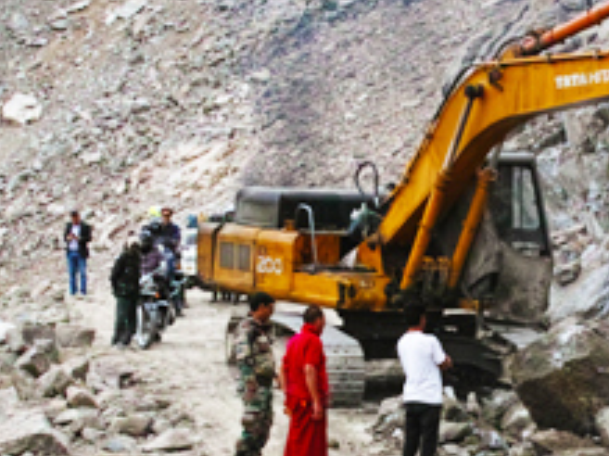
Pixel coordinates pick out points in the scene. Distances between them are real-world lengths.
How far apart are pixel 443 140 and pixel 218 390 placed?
12.7 ft

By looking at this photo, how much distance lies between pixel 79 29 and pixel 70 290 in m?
13.8

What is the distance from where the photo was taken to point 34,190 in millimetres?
35592

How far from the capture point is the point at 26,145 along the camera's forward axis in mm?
37321

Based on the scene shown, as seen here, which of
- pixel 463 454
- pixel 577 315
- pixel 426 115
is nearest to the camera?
pixel 463 454

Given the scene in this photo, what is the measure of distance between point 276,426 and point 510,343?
2739mm

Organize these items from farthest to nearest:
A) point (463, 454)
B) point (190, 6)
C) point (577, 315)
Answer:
point (190, 6) → point (577, 315) → point (463, 454)

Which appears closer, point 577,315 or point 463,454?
point 463,454

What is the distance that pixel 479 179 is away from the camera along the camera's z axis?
18022 mm

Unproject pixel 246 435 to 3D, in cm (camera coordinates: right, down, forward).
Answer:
(-50, 182, 1453)

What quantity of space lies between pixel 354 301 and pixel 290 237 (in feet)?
4.88

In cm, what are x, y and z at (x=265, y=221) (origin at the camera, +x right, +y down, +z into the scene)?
(-50, -9, 2120)

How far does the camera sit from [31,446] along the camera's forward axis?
52.6ft

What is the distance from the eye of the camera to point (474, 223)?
59.7 ft

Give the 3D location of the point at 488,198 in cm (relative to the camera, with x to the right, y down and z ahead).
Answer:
(195, -30, 1834)

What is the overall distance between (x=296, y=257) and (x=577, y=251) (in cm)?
473

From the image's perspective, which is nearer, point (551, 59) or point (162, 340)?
point (551, 59)

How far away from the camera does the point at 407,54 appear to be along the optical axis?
116 ft

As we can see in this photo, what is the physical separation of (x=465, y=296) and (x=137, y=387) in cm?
382

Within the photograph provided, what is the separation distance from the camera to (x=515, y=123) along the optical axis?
1693cm

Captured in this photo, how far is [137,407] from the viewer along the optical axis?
17829mm

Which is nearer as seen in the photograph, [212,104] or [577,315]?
[577,315]

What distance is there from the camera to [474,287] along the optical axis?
725 inches
